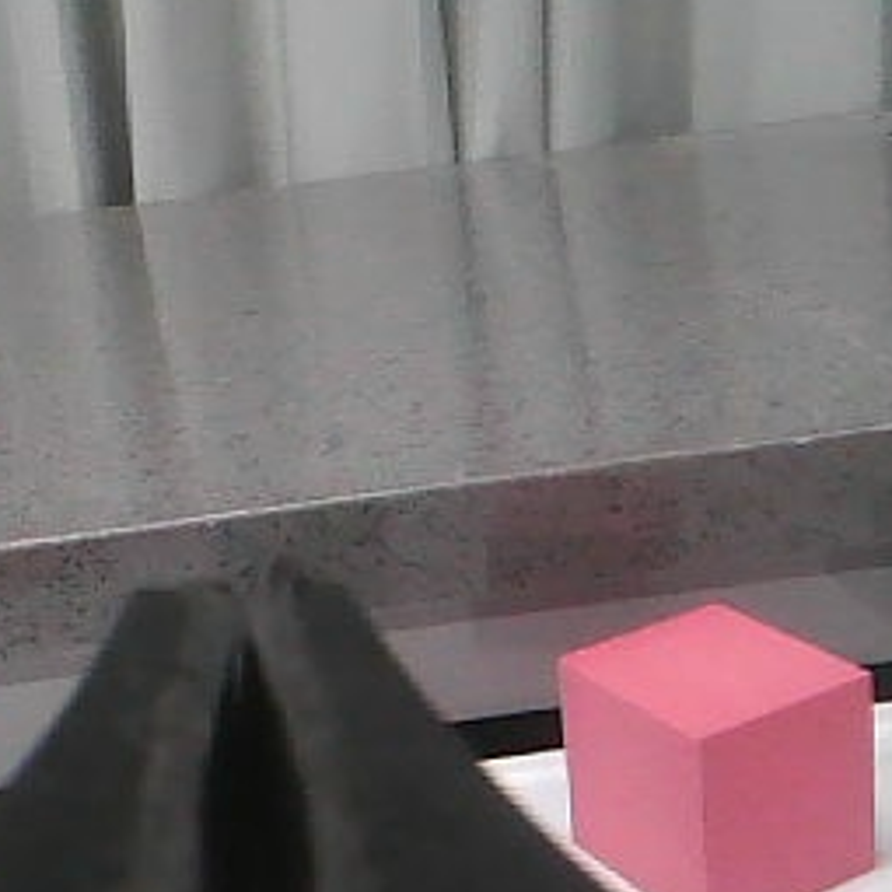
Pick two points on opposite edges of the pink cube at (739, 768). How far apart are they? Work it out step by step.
Physical span ≈ 8.3 cm
Edges: (572, 785), (872, 755)
Span in the image = sqrt((872 - 572)^2 + (785 - 755)^2) = 301 px
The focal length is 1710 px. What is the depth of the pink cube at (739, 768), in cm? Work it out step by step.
Distance = focal length * physical span / span in the image = 1710 * 8.3 / 301 = 47.2 cm
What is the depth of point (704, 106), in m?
1.243
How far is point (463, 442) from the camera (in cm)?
59.1
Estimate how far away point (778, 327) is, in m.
0.682
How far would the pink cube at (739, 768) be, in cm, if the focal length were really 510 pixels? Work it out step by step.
Distance = focal length * physical span / span in the image = 510 * 8.3 / 301 = 14.1 cm
